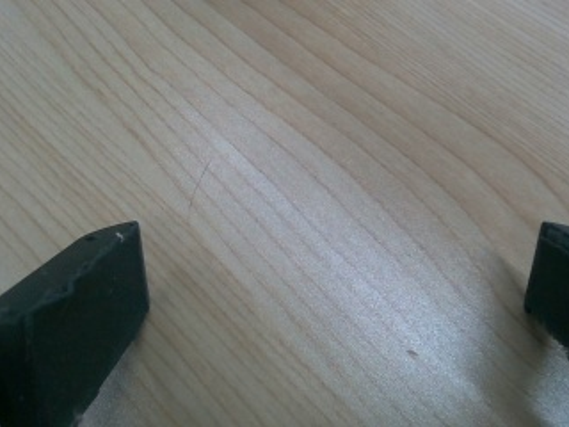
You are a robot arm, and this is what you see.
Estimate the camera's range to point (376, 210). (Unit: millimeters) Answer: 107 millimeters
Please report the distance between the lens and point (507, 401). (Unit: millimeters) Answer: 85 millimeters
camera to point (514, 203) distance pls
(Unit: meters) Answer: 0.11 meters
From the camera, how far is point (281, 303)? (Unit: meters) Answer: 0.10 meters
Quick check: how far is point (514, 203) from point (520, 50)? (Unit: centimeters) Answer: 6 centimeters
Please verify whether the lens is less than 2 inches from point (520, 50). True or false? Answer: False
